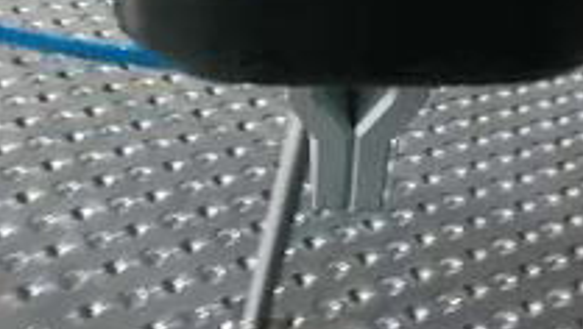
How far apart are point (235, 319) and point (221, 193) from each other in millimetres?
62

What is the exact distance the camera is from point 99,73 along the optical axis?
36.7 centimetres

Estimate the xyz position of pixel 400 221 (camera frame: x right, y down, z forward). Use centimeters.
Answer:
(4.3, 2.2, 33.4)

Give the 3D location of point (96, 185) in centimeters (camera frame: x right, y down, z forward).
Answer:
(-7.2, 0.8, 31.1)

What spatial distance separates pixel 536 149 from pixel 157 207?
0.184 m

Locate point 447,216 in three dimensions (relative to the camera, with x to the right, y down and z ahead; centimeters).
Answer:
(6.2, 2.0, 33.7)

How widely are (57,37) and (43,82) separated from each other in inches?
1.39

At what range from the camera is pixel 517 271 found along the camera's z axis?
31.9cm

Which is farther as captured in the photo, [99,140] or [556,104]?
[556,104]

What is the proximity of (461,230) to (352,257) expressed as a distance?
0.052m

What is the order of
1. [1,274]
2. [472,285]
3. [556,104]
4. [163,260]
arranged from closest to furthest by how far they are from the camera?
[1,274], [163,260], [472,285], [556,104]

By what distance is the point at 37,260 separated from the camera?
10.75 inches

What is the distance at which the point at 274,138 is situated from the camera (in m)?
0.355

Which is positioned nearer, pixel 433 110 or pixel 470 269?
pixel 470 269

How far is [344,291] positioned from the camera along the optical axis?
291 mm

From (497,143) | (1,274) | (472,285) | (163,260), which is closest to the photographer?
(1,274)

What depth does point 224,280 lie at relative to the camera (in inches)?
11.13

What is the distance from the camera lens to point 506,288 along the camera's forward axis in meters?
0.312

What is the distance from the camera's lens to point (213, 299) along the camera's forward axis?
0.902 feet

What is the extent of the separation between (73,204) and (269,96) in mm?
115

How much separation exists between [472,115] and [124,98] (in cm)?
16.4

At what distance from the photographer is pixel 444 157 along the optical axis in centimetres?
37.0
